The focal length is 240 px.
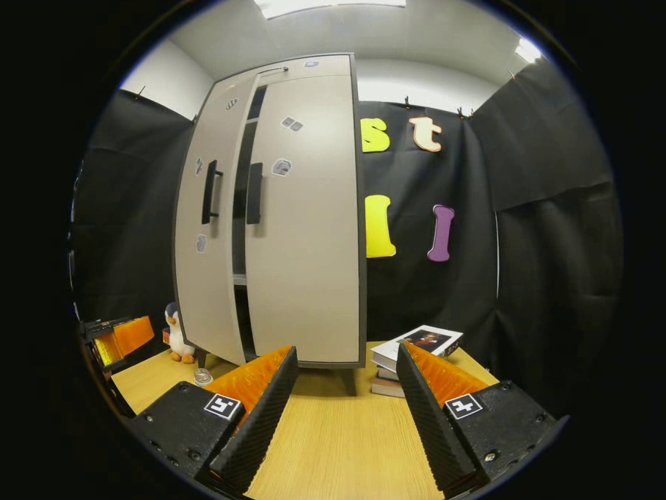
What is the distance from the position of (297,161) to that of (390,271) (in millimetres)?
718

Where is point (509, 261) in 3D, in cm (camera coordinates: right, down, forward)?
(89.3, 5.7, 93.1)

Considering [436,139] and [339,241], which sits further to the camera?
[436,139]

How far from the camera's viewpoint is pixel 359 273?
39.9cm

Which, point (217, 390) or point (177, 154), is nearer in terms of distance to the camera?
point (217, 390)

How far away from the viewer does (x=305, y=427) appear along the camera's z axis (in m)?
0.33

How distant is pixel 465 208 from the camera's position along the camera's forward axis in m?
1.03

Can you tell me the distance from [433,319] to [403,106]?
1.32 metres

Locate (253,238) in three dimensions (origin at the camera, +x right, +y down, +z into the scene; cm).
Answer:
(-15.3, -2.6, 42.9)

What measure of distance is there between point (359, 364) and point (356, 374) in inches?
8.43

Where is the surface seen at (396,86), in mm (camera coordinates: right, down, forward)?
(394, -1229, 1115)

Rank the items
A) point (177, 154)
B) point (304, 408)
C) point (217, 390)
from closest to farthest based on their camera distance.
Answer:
point (217, 390) < point (304, 408) < point (177, 154)

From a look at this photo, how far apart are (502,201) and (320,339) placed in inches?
45.55

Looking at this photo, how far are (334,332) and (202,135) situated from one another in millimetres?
677

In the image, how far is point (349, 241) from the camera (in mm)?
401

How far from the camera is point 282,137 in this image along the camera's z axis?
431 mm

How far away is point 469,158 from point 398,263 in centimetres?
80.5

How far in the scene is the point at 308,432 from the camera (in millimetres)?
314

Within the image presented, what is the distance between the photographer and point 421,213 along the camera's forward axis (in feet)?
3.28

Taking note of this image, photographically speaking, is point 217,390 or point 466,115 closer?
point 217,390

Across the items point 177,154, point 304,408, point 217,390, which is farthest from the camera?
point 177,154

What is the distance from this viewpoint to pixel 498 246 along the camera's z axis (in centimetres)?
101.0

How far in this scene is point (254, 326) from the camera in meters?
0.42
